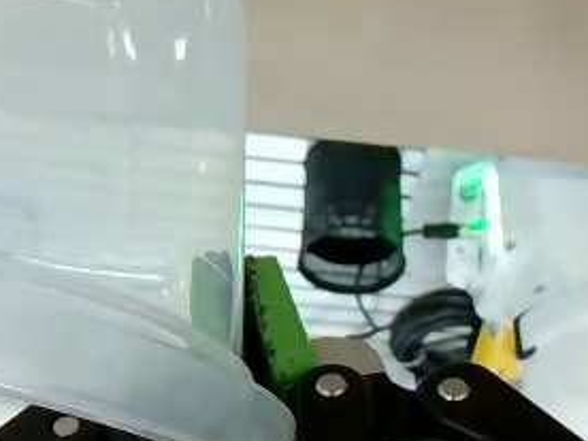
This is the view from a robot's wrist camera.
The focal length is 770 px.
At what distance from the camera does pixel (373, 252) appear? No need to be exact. Around 577 millimeters.
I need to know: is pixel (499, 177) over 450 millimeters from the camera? Yes
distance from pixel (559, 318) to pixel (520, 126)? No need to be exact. roughly 154 millimeters
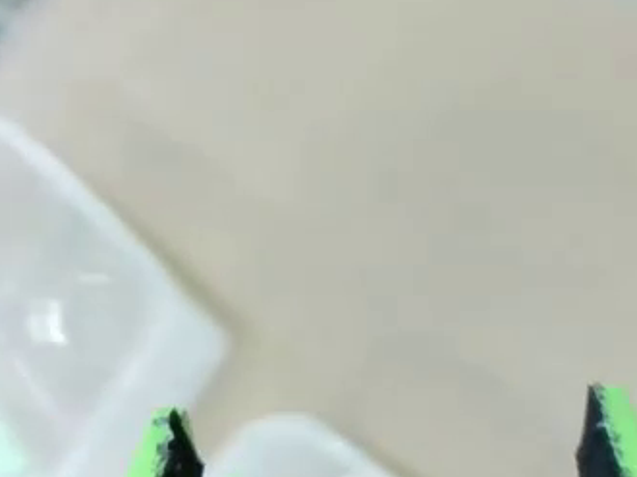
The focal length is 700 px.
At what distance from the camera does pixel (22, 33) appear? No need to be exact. Around 824 millimeters.
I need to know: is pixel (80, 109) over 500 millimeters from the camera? Yes
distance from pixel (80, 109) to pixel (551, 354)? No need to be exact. roughly 535 millimeters
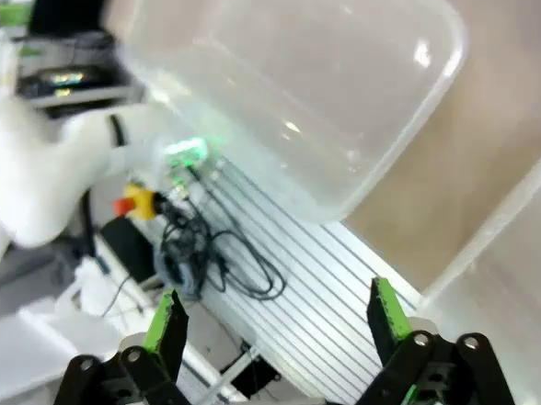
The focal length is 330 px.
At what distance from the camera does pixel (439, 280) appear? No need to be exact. Around 317 millimeters.
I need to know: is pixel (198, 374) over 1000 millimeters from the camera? No
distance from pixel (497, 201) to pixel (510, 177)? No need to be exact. roughly 26 millimeters
